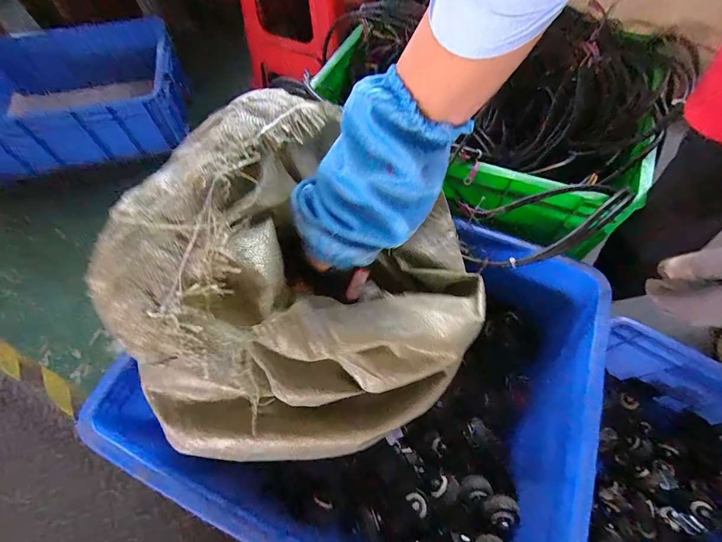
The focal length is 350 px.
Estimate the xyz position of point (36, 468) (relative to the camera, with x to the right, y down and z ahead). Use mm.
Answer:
(-661, 403, 713)

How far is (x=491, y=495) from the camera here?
0.521 meters

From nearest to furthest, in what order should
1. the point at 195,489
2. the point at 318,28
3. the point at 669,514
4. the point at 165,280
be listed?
the point at 165,280 < the point at 195,489 < the point at 669,514 < the point at 318,28

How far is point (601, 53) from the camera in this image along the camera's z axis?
646 mm

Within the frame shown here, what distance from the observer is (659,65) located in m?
0.642

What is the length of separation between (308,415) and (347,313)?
12.9 centimetres

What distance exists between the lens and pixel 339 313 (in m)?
0.333

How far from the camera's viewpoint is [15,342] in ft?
2.795

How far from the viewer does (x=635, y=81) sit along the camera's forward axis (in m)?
0.653

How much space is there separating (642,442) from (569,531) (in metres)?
0.439

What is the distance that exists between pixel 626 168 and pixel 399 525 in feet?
2.169

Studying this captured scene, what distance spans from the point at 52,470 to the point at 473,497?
82.0cm

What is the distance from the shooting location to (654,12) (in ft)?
2.192

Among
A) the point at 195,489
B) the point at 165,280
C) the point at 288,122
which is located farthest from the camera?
the point at 195,489

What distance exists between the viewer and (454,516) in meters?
0.517

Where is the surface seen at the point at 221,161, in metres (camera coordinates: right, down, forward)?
(-0.116, -0.091, 0.290)

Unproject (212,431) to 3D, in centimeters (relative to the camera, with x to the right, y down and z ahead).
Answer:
(-16.4, 17.8, 38.7)

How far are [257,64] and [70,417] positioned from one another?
1259 mm

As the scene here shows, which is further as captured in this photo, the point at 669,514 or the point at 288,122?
the point at 669,514

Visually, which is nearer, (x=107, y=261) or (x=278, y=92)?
(x=107, y=261)

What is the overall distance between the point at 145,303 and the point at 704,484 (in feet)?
3.202

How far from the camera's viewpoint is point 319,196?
0.315 meters

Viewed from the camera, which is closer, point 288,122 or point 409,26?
point 288,122
